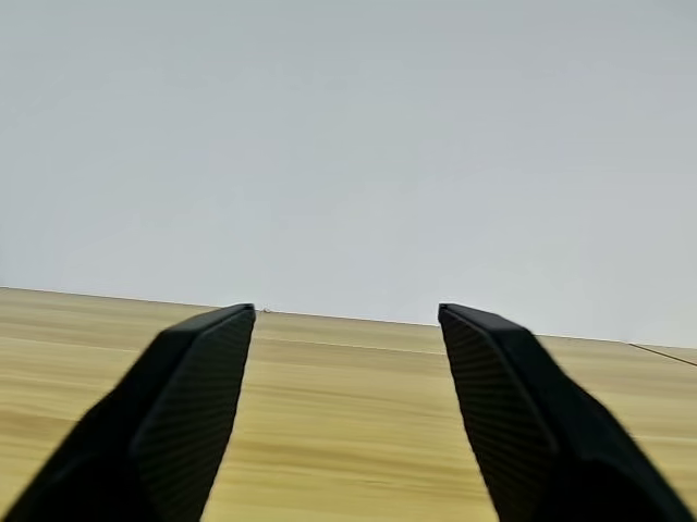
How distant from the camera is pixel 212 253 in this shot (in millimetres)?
715

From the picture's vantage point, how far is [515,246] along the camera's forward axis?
0.671 m

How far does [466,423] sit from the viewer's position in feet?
0.283

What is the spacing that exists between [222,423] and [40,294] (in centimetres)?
96.5

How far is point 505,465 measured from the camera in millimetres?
67

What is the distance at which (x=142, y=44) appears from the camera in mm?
649

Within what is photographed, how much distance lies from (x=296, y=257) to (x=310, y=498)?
1.741 feet

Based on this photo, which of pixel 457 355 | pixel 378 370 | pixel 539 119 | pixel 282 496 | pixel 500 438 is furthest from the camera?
pixel 539 119

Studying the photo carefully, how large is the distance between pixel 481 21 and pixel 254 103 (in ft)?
1.487

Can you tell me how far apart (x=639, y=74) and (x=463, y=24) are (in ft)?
1.115

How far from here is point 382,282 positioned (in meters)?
0.707

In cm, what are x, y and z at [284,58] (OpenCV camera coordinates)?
(-12.2, -42.9, 63.6)

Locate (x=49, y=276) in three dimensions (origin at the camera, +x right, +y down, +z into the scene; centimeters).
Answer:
(-69.0, -1.1, 76.1)

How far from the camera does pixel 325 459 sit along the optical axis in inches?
10.10

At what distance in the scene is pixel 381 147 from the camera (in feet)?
2.145

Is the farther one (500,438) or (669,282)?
(669,282)

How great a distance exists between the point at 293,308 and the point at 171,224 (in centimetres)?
31.5

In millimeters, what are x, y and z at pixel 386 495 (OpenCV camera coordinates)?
(25, 144, 222)

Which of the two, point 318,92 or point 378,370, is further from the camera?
point 318,92

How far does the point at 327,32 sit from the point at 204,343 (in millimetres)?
733

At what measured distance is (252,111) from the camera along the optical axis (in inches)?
25.88

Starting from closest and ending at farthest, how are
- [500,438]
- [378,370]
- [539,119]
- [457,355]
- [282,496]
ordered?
[500,438] < [457,355] < [282,496] < [378,370] < [539,119]
